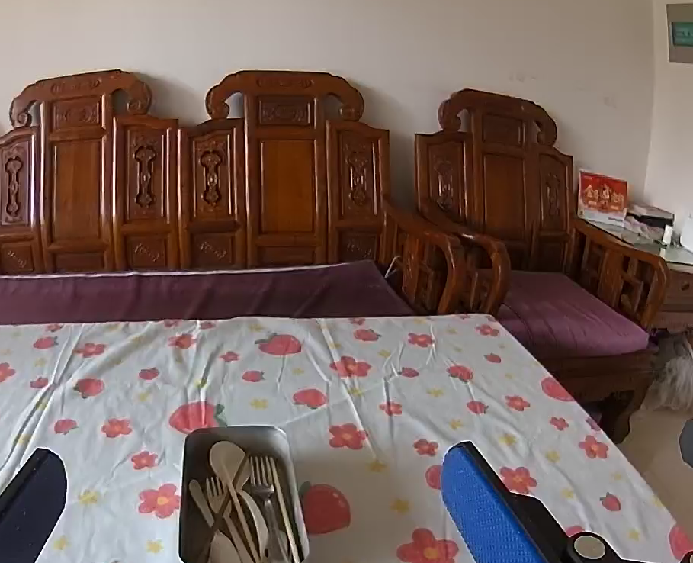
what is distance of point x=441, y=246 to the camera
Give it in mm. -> 1132mm.
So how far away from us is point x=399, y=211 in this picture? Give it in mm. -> Point x=399, y=211 sits about 1473mm away.
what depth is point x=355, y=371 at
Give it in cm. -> 78.0cm.
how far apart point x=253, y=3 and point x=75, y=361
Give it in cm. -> Roughly 128.8cm in a straight line.
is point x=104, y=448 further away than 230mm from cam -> Yes.
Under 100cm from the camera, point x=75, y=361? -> Yes.
